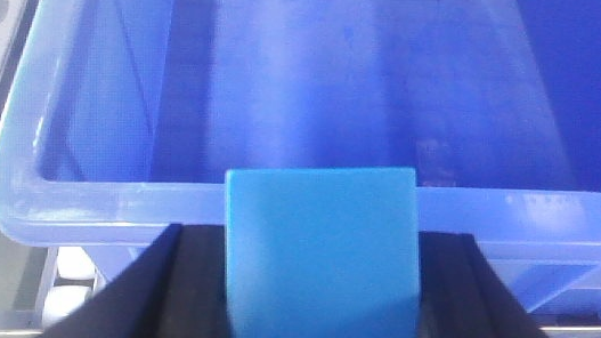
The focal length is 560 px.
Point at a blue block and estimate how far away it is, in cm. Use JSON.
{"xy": [323, 241], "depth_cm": 9.9}
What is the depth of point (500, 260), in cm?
21.0
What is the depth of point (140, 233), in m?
0.192
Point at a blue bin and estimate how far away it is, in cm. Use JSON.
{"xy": [485, 45], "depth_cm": 48.7}
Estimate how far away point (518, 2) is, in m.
0.515
